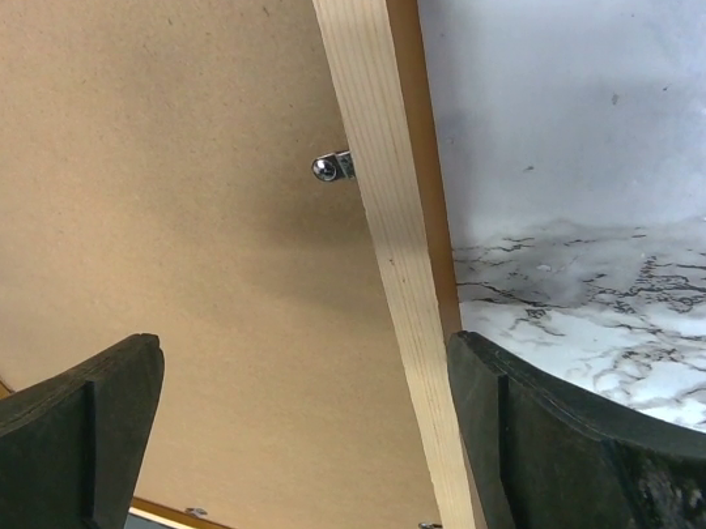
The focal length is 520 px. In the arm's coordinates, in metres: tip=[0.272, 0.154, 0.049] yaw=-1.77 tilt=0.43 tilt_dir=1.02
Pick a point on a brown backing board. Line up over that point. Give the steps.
Brown backing board: pixel (117, 123)
Spot straight below the gripper: (337, 286)
Offset right in the picture ≈ -0.075 m
Offset up in the picture ≈ 0.043 m
Picture right, in the arm's axes = (cos(yaw), sin(yaw)) = (cos(-1.77), sin(-1.77)) = (-0.198, -0.980)
Picture up, in the arm's axes = (-sin(yaw), cos(yaw)) = (0.980, -0.198)
Move = offset right × picture right + offset up × picture up = -0.075 × (-0.198, -0.980) + 0.043 × (0.980, -0.198) = (0.057, 0.065) m
Goal = tip + move = (0.272, 0.154) + (0.057, 0.065) = (0.329, 0.219) m
Length of the move = √(0.057² + 0.065²) = 0.086 m
Lined up already (within 0.02 m)? 0.086 ≥ 0.02, so no
